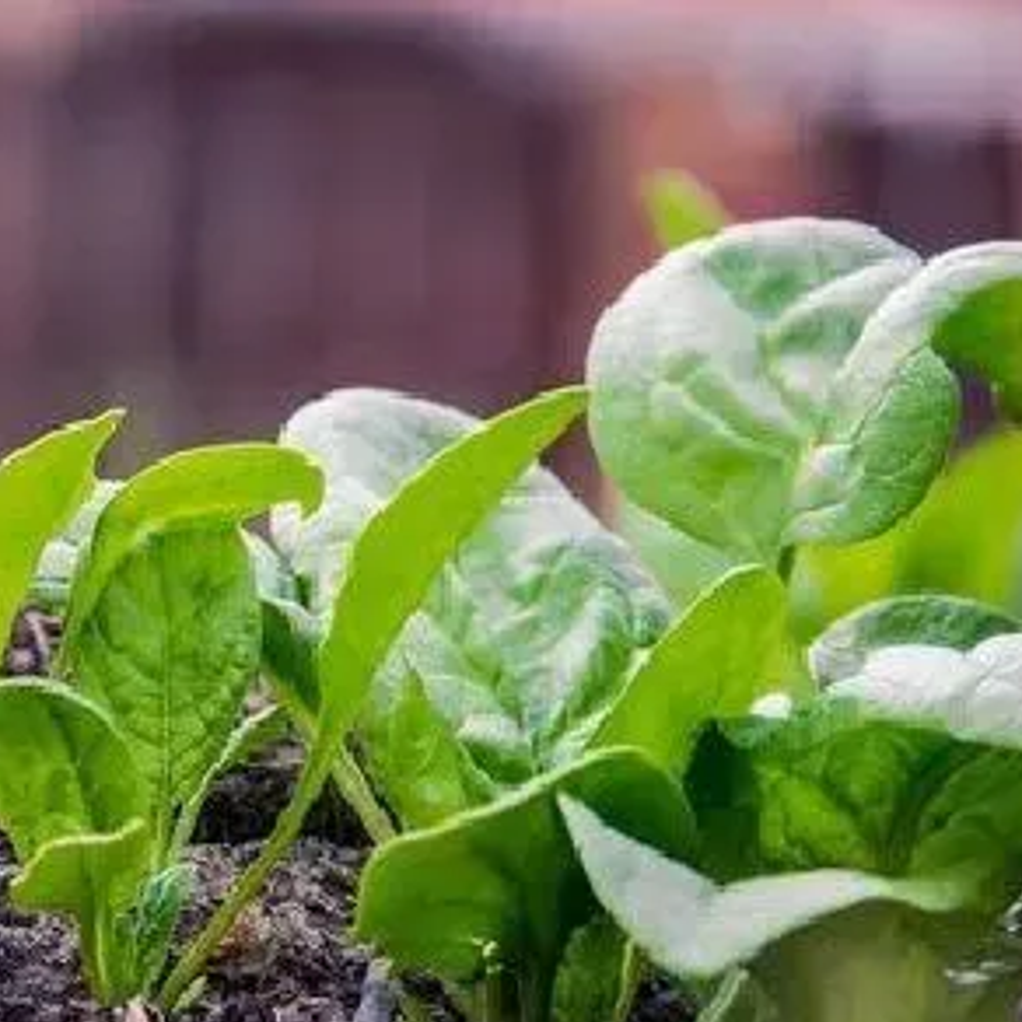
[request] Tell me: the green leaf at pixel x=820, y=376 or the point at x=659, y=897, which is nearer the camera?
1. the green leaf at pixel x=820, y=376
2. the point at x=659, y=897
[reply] 2.
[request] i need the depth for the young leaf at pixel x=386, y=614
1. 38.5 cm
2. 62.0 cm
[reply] 2.
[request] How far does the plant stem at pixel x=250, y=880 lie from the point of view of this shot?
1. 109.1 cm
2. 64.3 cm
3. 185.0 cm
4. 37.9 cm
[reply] 2.
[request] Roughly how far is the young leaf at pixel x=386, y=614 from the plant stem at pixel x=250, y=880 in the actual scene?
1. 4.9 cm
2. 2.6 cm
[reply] 1.
